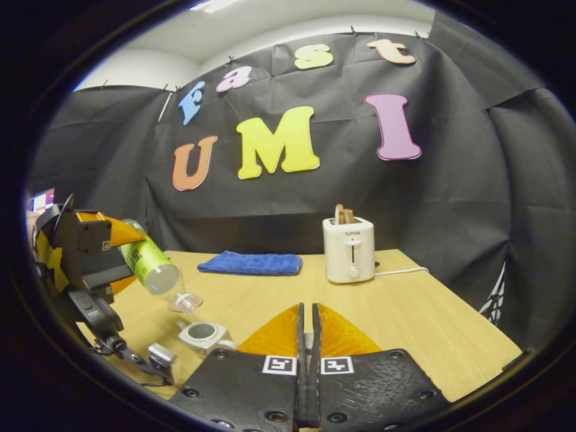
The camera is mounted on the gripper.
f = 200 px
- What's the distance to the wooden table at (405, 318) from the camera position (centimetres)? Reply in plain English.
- 26.2cm.
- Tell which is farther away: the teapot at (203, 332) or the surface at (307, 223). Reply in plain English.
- My answer is the surface at (307, 223).
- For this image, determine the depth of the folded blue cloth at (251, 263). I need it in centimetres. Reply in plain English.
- It's about 67.2cm away.
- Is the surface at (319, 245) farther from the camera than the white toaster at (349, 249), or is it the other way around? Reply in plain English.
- Probably the surface at (319, 245).
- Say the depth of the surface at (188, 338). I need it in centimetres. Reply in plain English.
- Roughly 18.4cm from the viewpoint.
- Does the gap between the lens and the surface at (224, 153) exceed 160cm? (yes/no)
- No.
